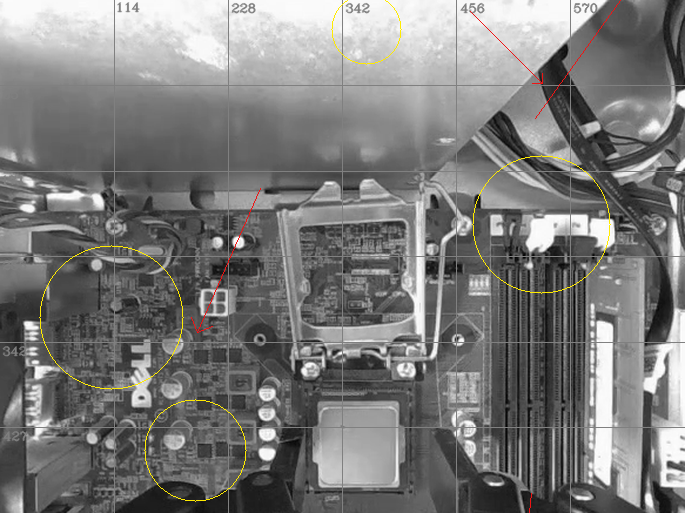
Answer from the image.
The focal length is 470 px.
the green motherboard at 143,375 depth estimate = 180 mm
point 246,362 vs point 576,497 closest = point 576,497
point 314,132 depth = 103 mm
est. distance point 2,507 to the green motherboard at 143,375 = 61 mm
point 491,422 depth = 177 mm
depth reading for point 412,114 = 90 mm
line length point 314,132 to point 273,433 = 117 mm
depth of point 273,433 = 171 mm
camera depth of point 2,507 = 127 mm
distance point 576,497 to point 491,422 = 78 mm
